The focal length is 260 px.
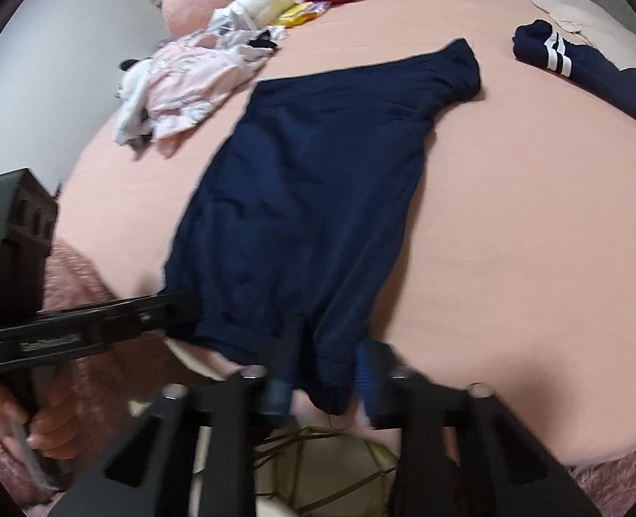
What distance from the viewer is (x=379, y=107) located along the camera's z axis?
0.169m

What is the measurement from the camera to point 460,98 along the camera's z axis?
0.535ft

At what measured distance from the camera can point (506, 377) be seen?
0.091 metres

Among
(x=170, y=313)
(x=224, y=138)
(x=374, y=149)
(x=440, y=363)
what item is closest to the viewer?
(x=440, y=363)

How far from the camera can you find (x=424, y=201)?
0.142 metres

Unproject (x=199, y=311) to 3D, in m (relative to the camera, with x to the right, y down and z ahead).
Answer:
(-0.071, 0.032, 0.143)

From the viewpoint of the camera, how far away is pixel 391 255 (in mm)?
124

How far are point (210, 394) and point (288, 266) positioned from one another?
8.3 cm

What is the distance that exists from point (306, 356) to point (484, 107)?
0.736 ft

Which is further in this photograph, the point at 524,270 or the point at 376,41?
the point at 376,41

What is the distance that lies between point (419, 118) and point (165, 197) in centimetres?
24.9

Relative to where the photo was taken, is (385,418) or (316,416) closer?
(385,418)

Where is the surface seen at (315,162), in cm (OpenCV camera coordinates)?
(-0.2, -6.4, 16.7)

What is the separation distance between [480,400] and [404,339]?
0.059 metres

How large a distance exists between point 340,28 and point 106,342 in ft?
1.624

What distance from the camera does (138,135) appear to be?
1.035 feet

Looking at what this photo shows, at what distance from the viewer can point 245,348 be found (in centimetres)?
13.2

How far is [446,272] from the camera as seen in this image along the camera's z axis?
0.402ft

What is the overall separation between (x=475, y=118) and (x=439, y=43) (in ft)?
0.562

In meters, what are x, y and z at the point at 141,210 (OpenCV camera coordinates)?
(-0.207, -0.055, 0.251)

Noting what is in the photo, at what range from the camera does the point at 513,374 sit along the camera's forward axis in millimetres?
90

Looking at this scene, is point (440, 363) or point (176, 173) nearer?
point (440, 363)

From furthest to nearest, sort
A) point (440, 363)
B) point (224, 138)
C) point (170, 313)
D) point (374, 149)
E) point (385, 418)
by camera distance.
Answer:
point (224, 138) → point (374, 149) → point (170, 313) → point (440, 363) → point (385, 418)
